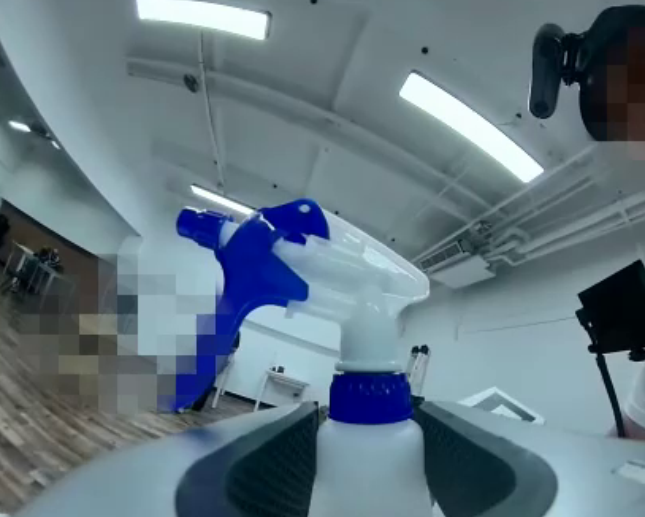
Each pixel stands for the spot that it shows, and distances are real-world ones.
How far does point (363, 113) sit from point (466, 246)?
6.269 ft

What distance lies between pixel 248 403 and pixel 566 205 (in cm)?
528.8

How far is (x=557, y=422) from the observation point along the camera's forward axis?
118.6 cm

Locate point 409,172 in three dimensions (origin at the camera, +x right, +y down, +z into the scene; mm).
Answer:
(951, -1001, 2530)

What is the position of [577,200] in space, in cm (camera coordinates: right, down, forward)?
(252.9, -70.0, 159.2)

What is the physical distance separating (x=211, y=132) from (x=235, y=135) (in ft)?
2.030

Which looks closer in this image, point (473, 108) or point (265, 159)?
point (473, 108)

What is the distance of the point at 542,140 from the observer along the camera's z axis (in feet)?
5.128

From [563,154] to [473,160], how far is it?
925 mm

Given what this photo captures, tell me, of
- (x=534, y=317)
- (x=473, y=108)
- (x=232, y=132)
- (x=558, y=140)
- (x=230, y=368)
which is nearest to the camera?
(x=473, y=108)

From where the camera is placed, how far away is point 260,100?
243.6cm

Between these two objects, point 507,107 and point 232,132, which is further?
point 232,132

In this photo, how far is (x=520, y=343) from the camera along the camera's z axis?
78.00 inches

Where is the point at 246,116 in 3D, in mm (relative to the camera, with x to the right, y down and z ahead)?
(-958, -1723, 2748)

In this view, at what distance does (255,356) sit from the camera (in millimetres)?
4017

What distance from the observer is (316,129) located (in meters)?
2.440

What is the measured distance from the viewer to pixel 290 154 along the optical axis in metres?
3.061

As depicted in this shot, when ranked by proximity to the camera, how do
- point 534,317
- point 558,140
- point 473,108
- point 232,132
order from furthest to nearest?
1. point 232,132
2. point 534,317
3. point 558,140
4. point 473,108

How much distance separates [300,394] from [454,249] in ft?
11.592

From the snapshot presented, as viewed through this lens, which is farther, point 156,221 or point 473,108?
point 156,221

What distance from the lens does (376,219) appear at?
351.3 cm

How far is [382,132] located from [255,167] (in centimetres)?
194.8

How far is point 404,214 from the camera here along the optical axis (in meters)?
3.197
